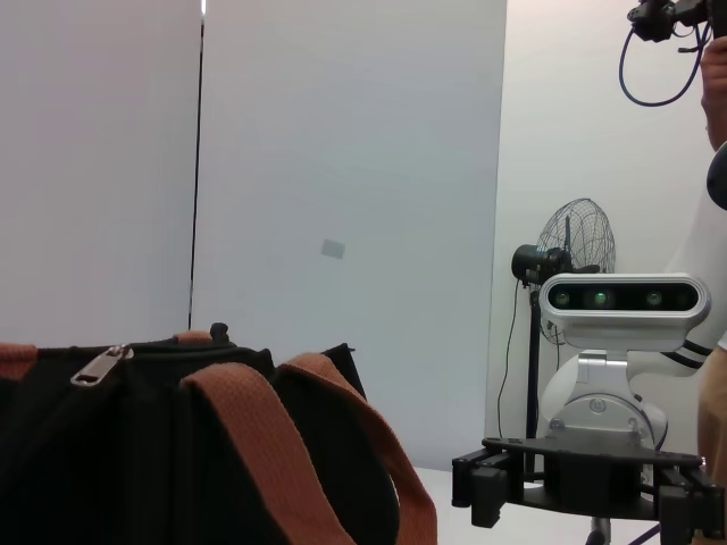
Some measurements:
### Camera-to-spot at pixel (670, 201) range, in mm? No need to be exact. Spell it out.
Two thousand five hundred forty-three millimetres.

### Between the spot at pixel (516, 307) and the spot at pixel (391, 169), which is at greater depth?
The spot at pixel (516, 307).

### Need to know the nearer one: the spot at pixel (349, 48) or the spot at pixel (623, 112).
The spot at pixel (349, 48).

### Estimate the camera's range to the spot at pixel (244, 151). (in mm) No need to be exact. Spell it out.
Nine hundred twenty-eight millimetres.

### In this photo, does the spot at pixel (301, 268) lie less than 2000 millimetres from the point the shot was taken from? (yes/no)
Yes.

